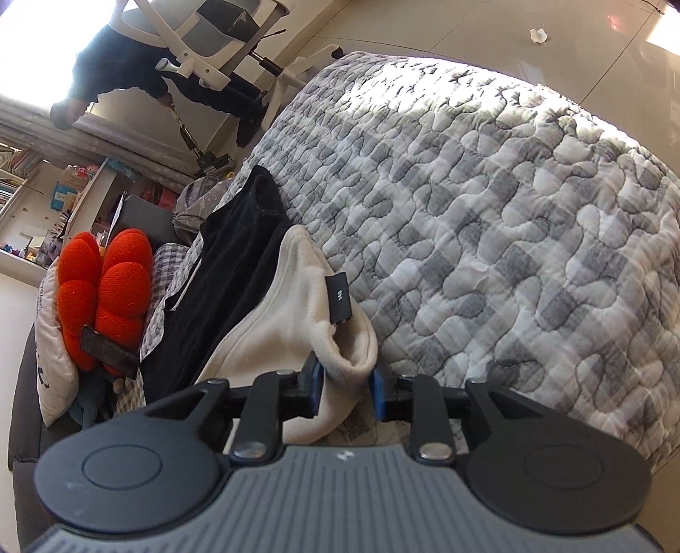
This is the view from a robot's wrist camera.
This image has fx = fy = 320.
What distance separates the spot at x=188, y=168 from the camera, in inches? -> Looks like 72.4 in.
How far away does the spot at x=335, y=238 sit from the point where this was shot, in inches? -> About 9.1 in from the camera.
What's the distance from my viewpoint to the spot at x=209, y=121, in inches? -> Estimated at 73.7 in.
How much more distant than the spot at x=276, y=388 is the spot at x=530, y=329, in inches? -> Roughly 1.3 in farther from the camera.
